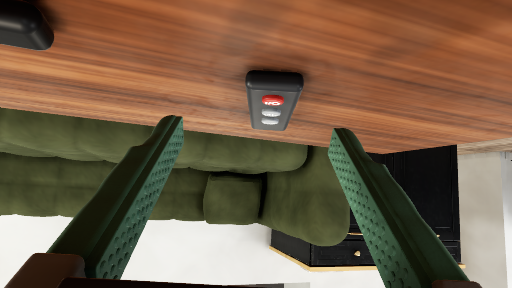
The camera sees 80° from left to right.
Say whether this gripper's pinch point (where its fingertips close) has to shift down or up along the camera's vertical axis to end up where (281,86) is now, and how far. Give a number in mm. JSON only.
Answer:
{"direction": "up", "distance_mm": 38}

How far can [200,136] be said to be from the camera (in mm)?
1032

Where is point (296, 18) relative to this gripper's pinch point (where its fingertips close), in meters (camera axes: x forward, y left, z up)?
(-0.008, -0.021, 0.062)

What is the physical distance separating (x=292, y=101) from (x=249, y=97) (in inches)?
1.42

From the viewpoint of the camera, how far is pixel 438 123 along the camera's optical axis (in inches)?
13.96

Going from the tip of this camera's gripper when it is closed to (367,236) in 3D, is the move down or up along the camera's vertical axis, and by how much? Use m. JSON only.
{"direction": "down", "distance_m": 0.039}

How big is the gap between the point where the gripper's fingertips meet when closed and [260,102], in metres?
0.099

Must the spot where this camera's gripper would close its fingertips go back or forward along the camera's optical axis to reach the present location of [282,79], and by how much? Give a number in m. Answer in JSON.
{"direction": "forward", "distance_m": 0.058}

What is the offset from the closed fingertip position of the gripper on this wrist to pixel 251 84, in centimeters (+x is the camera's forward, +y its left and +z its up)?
(5.9, 0.4, 4.0)

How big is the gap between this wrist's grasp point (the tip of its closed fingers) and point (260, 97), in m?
0.086

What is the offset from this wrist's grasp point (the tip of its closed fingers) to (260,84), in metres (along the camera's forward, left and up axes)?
(0.059, -0.003, 0.040)

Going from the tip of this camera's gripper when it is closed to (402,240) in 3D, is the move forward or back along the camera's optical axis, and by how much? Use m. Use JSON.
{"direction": "back", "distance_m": 0.077}

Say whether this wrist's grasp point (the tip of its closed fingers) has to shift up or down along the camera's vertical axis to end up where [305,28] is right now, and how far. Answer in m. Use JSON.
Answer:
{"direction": "up", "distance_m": 0.060}

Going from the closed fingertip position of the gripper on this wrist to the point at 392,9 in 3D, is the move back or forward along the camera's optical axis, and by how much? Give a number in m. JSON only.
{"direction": "back", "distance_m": 0.020}

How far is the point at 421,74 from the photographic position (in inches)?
8.70

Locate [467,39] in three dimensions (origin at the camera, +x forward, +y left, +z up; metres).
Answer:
(0.170, -0.119, 0.059)

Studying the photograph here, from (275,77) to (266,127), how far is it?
0.456 feet

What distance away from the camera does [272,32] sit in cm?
17.6

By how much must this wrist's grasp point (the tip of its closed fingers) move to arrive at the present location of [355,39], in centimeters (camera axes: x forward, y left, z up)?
(1.0, -5.8, 5.7)

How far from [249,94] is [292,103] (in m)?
0.040
